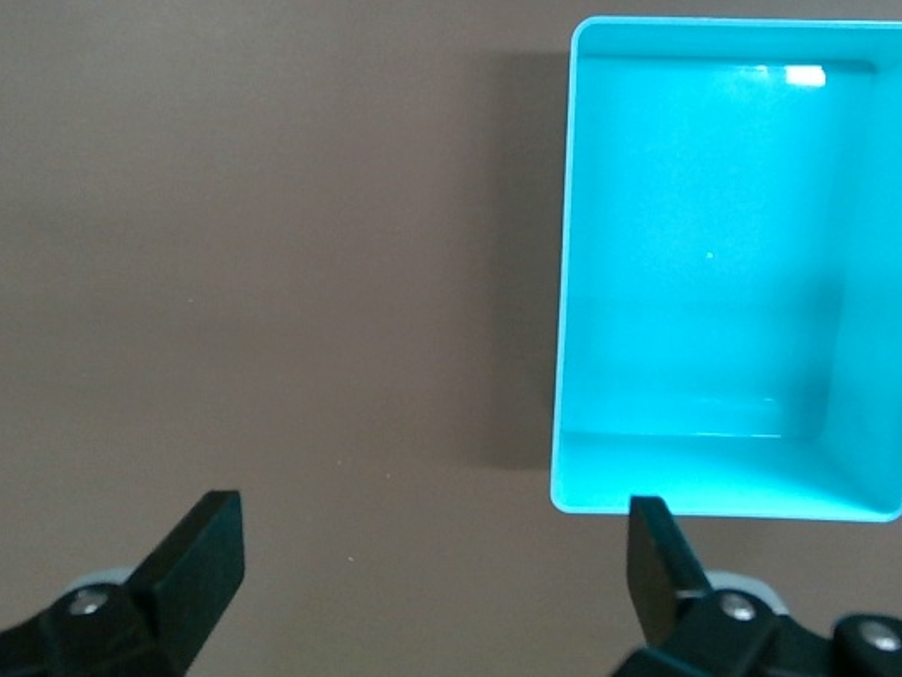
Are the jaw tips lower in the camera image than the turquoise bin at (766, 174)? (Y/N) Y
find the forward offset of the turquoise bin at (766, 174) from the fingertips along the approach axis 335 millimeters
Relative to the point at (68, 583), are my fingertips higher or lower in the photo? higher
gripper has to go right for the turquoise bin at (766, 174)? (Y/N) Y
